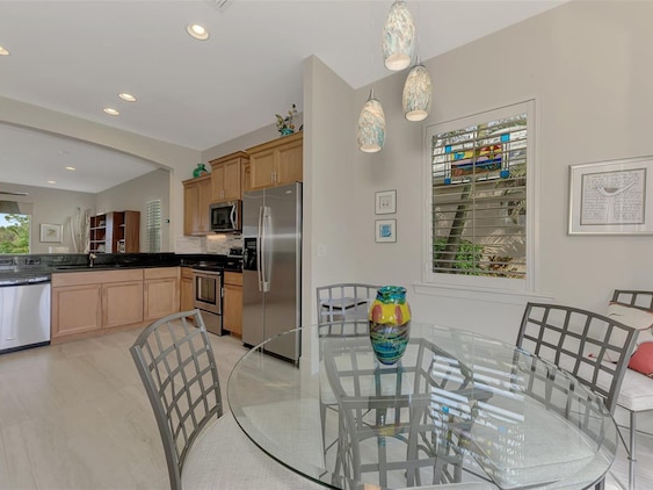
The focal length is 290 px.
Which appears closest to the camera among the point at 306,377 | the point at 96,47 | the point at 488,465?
the point at 488,465

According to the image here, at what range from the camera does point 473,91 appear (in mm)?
2333

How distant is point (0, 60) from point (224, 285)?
2.99 meters

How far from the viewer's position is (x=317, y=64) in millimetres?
2609

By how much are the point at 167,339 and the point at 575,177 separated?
14.4ft

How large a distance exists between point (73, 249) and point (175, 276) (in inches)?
241

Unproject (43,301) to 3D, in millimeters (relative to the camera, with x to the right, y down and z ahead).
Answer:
(-3240, 647, 3408)

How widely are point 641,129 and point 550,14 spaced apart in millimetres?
1042

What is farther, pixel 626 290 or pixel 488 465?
pixel 626 290

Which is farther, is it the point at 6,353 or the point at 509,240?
the point at 6,353

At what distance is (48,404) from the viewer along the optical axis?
220cm

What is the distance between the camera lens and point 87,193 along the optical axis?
8.79 meters

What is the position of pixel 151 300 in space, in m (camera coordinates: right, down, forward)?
(-2.57, 0.81, 4.32)

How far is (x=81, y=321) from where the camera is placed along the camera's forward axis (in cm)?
367

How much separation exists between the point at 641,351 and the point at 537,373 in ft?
2.43

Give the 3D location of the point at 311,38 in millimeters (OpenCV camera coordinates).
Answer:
(-121, -1707, 2384)

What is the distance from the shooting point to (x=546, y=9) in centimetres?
200

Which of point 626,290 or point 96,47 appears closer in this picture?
point 626,290

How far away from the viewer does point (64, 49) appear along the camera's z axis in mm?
2593

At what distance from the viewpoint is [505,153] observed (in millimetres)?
2191

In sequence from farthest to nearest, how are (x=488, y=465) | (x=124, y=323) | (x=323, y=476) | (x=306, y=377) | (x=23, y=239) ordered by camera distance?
(x=23, y=239) > (x=124, y=323) > (x=306, y=377) > (x=488, y=465) > (x=323, y=476)

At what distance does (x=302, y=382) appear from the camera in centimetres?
158

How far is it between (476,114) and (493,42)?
0.55 metres
